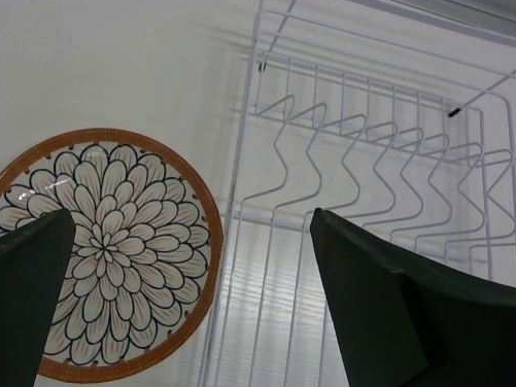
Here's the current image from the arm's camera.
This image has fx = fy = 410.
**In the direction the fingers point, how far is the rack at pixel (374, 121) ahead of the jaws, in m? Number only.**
0.248

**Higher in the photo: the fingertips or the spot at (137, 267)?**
the fingertips

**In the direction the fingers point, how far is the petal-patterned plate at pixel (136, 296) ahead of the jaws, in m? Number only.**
0.059

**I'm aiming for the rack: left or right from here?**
right

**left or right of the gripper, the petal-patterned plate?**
left

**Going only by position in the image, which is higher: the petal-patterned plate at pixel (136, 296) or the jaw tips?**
the jaw tips

